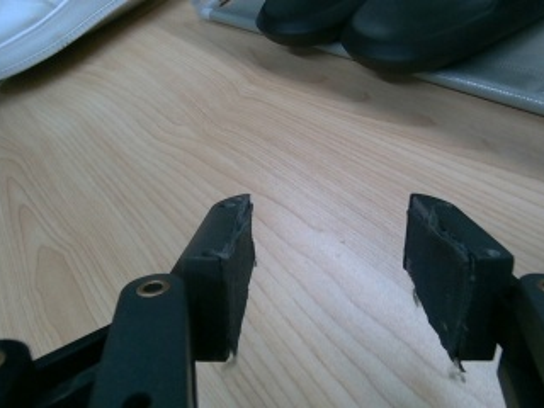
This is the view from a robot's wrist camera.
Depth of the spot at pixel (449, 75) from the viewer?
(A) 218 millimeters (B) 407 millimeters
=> (A)
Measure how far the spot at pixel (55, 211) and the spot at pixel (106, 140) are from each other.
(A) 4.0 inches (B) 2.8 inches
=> (B)
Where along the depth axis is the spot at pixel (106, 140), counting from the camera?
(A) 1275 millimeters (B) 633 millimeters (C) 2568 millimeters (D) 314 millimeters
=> (D)
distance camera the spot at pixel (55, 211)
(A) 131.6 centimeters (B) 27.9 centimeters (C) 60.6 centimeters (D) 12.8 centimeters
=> (B)
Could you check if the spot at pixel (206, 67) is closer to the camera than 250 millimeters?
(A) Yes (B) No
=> (B)
